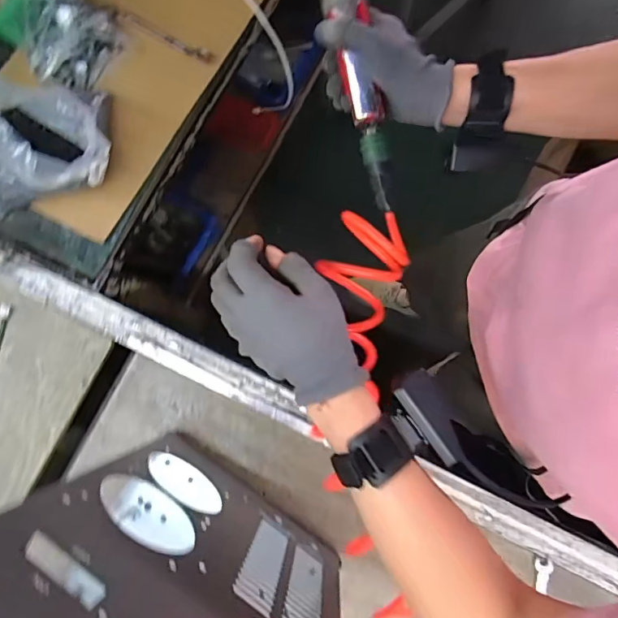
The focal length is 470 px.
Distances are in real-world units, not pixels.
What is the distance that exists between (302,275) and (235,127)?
72.2cm

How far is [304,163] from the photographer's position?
1.111 m

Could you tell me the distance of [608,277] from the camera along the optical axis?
0.261m

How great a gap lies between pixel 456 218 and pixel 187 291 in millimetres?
607

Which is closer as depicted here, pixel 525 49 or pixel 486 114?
pixel 486 114

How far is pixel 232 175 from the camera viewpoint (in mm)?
1051

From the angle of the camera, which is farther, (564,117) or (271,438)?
(271,438)

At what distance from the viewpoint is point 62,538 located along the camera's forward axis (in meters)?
0.314

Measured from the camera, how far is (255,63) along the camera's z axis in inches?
40.01

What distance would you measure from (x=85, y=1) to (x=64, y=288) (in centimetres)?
42.5

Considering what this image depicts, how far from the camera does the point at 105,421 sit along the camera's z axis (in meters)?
0.616

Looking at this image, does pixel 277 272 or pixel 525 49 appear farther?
pixel 525 49

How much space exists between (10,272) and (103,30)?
0.363m

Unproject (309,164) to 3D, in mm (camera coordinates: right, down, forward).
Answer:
(2, -353, 1114)

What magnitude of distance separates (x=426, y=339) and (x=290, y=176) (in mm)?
581

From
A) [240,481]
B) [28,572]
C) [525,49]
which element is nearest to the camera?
[28,572]

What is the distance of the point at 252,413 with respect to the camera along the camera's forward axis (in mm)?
623

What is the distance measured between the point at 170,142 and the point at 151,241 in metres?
0.440

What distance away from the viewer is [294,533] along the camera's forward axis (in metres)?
0.572

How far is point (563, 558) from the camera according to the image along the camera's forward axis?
585mm

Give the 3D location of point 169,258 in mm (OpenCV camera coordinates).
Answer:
(-302, -113, 1029)

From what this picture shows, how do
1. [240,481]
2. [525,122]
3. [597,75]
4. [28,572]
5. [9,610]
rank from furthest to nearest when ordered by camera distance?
[240,481] > [525,122] > [597,75] > [28,572] > [9,610]

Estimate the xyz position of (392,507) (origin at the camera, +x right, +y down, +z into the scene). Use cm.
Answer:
(5.7, 13.4, 33.3)
